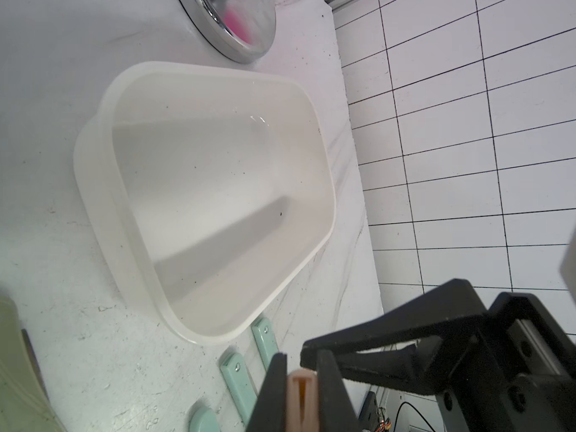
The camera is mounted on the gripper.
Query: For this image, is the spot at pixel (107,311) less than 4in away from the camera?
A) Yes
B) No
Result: B) No
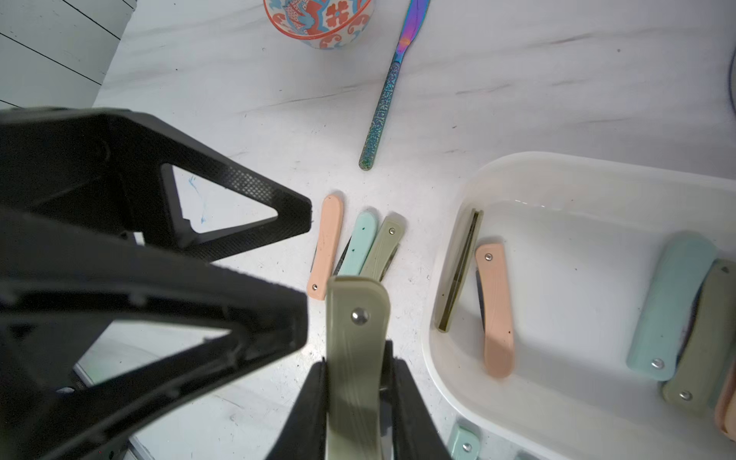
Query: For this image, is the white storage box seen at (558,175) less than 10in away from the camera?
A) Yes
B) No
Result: A) Yes
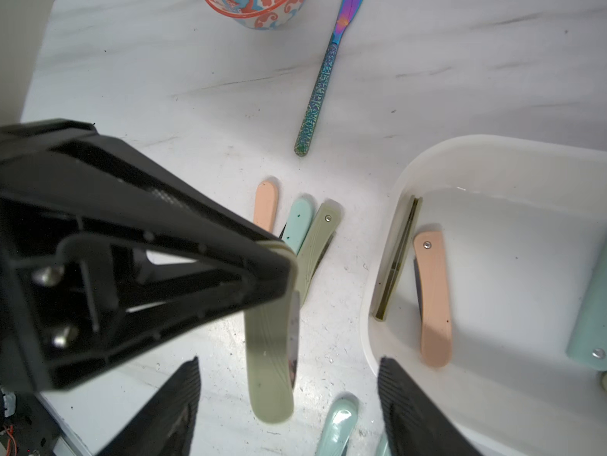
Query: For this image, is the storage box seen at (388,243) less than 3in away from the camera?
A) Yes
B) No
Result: B) No
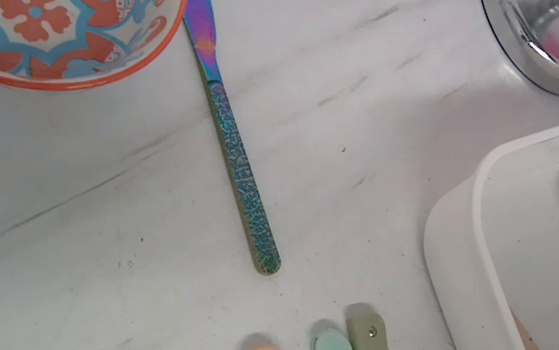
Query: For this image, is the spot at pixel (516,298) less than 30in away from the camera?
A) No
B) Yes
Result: B) Yes
